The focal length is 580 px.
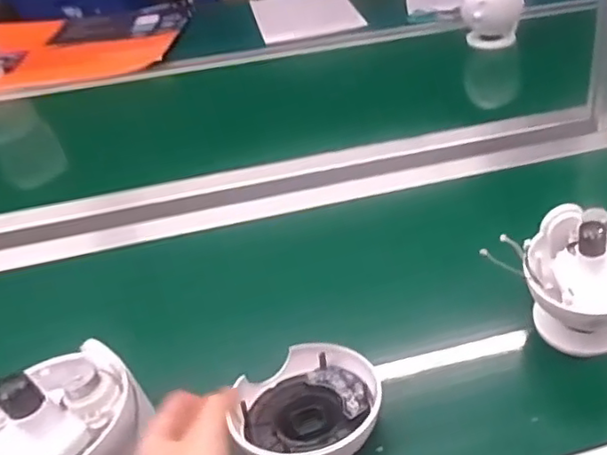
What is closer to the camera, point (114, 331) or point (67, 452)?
point (67, 452)

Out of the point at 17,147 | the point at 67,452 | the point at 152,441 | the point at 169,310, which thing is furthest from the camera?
the point at 17,147

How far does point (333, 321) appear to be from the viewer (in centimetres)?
125.3

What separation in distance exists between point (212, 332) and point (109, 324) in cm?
17.9

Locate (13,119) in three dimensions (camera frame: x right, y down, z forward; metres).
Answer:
(-0.538, -0.209, 1.306)

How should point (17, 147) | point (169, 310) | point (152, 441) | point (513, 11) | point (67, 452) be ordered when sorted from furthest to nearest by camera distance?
point (17, 147) > point (169, 310) > point (513, 11) > point (67, 452) > point (152, 441)

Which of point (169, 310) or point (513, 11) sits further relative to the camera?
point (169, 310)

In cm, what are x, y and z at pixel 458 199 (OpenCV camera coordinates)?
(34.2, -6.2, 123.4)

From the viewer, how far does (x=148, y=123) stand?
1.309 meters

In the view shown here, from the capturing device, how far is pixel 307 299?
4.096 feet

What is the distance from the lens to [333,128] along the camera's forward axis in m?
1.227

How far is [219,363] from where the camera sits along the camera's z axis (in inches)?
47.47

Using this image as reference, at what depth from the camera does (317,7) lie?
53.20 inches

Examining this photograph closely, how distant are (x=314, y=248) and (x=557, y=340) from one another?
0.774 m

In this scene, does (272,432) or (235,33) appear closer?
(272,432)

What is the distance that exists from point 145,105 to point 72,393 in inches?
35.62

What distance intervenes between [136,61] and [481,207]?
77.2 centimetres

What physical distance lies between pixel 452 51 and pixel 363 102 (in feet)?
0.691

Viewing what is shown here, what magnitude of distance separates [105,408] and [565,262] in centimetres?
38.7

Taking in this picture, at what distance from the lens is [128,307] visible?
115.2cm

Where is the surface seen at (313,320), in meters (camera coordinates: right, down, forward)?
(0.030, 0.195, 1.246)

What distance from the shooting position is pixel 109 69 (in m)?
1.286

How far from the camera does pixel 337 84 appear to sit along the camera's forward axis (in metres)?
1.186
